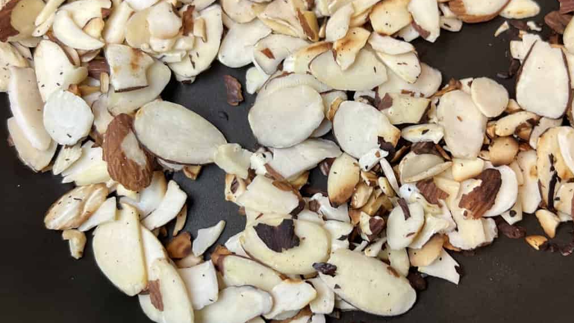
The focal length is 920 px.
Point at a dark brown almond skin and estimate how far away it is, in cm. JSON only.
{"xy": [122, 159], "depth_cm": 21.5}
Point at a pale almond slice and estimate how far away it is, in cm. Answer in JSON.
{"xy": [122, 251], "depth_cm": 21.4}
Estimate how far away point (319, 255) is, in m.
0.215
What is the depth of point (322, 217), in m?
0.220
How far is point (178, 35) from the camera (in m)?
0.227
